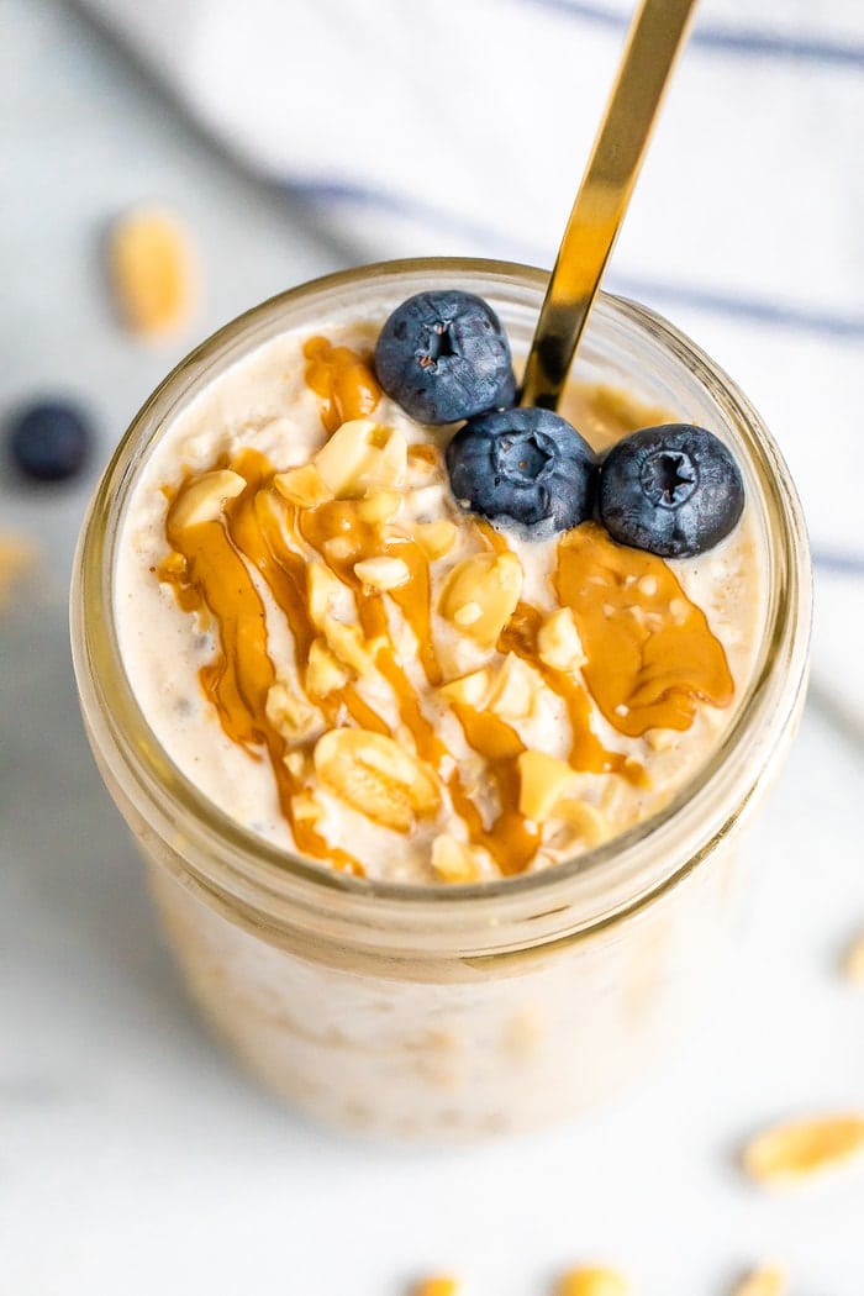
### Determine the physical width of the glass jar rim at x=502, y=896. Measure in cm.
8.1

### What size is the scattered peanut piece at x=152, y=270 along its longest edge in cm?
1.9

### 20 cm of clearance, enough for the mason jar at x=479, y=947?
Yes.

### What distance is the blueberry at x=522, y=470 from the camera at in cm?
30.2

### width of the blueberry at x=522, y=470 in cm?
1.7

